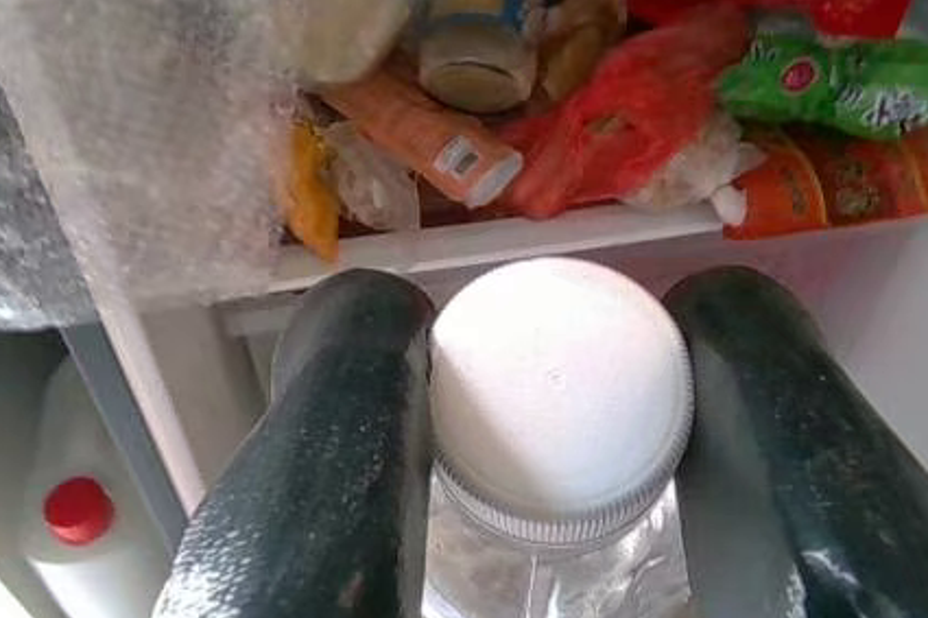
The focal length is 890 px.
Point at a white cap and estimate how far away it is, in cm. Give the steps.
Pixel: (562, 372)
Endpoints: (561, 258), (561, 544)
Size in pixels = 544 − 258 = 286 px
Real size ≈ 3.0 cm
Depth = focal length × real size ÷ size in pixels = 890 × 3.0 ÷ 286 = 9.3 cm
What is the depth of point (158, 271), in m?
0.369
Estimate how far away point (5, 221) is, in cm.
31.9
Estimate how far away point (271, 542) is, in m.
0.059
